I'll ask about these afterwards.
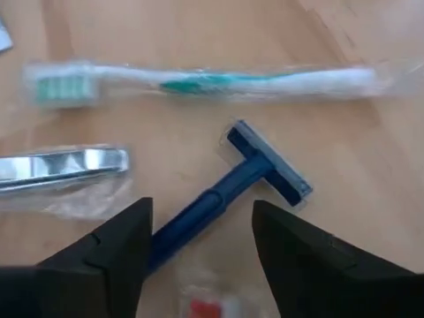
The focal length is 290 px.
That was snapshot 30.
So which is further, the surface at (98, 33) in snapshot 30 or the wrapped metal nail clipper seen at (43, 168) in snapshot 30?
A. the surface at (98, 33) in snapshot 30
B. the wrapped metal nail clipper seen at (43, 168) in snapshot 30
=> A. the surface at (98, 33) in snapshot 30
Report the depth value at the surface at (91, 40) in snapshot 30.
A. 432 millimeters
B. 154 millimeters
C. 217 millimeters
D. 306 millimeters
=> B. 154 millimeters
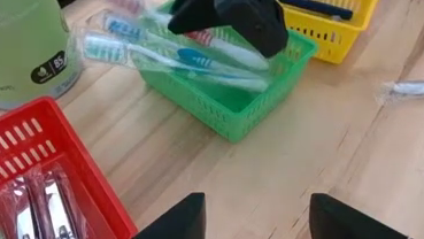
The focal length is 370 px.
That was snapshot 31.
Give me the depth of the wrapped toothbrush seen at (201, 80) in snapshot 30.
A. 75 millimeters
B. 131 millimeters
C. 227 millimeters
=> B. 131 millimeters
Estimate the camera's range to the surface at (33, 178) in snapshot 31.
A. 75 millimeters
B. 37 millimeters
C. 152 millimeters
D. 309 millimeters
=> D. 309 millimeters
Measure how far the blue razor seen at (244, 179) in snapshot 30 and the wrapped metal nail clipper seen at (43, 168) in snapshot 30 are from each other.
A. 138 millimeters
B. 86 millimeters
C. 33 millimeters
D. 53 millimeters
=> B. 86 millimeters
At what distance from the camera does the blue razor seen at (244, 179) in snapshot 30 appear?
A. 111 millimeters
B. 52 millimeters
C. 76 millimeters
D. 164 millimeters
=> A. 111 millimeters
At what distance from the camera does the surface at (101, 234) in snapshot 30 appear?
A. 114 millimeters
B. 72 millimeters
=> B. 72 millimeters
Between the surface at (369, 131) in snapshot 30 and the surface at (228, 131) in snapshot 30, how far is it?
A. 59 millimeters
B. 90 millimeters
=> A. 59 millimeters
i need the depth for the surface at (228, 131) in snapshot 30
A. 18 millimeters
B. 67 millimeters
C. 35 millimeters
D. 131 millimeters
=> D. 131 millimeters
